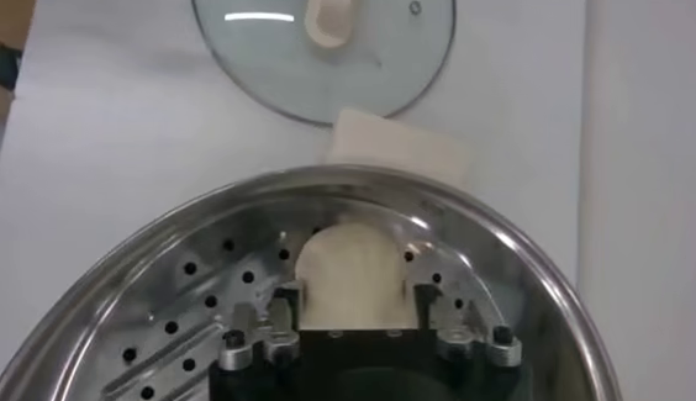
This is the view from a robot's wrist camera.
Query: What depth does the camera see the spot at (x=670, y=389) at? Answer in a sentence.
Result: In camera coordinates, the spot at (x=670, y=389) has a depth of 0.428 metres.
Query: What depth does the camera see the spot at (x=138, y=147) at? Answer in a sentence.
Result: In camera coordinates, the spot at (x=138, y=147) has a depth of 0.364 metres.
Query: What depth does the camera see the spot at (x=552, y=5) at? Answer in a sentence.
Result: In camera coordinates, the spot at (x=552, y=5) has a depth of 0.456 metres.
Query: What depth does the camera see the spot at (x=212, y=103) at? Answer in a sentence.
Result: In camera coordinates, the spot at (x=212, y=103) has a depth of 0.383 metres.
Query: What depth does the camera see the spot at (x=46, y=11) at? Answer in a sentence.
Result: In camera coordinates, the spot at (x=46, y=11) has a depth of 0.358 metres.
Query: What depth does the camera see the spot at (x=283, y=332) at? Answer in a sentence.
Result: In camera coordinates, the spot at (x=283, y=332) has a depth of 0.157 metres.
